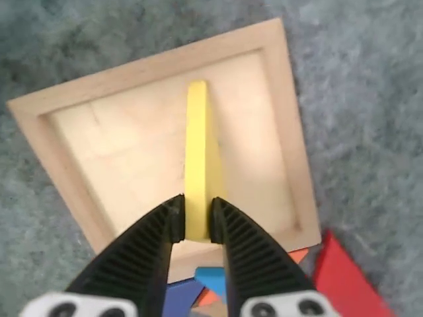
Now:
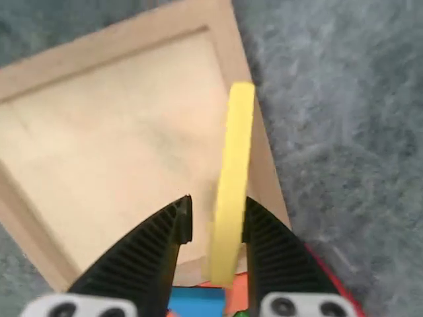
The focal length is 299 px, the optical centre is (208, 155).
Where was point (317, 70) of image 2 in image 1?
[344, 84]
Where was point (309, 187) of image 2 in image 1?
[334, 181]
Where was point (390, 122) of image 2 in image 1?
[403, 127]
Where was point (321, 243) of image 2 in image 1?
[343, 231]
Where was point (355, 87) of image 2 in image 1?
[374, 98]
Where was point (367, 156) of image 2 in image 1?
[383, 156]
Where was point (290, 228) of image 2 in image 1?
[317, 217]
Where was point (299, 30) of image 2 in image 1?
[330, 52]
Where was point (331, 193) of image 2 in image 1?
[353, 187]
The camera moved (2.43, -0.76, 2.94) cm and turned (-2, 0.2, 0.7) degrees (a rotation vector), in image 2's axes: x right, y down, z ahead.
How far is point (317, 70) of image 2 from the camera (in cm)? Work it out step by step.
Match in image 1: (344, 84)
Lens distortion: small
Corrected for the turn = (344, 84) rotated by (2, -0.2, -0.7) degrees = (343, 71)
Shift in x = 343 - 317 = 26 px
Pixels from centre = 343 - 208 = 135 px
Depth = (focal length * move right - pixels from centre * move ahead) / shift = (299 * 2.43 - 135 * 2.94) / 26 = (726.57 - 396.9) / 26 = 329.67 / 26 = 12.7 cm
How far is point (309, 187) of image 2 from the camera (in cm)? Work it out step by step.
Match in image 1: (334, 181)
Lens distortion: small
Corrected for the turn = (334, 181) rotated by (2, -0.2, -0.7) degrees = (333, 169)
Shift in x = 333 - 309 = 24 px
Pixels from centre = 333 - 208 = 125 px
Depth = (focal length * move right - pixels from centre * move ahead) / shift = (299 * 2.43 - 125 * 2.94) / 24 = (726.57 - 367.5) / 24 = 359.07 / 24 = 15.0 cm
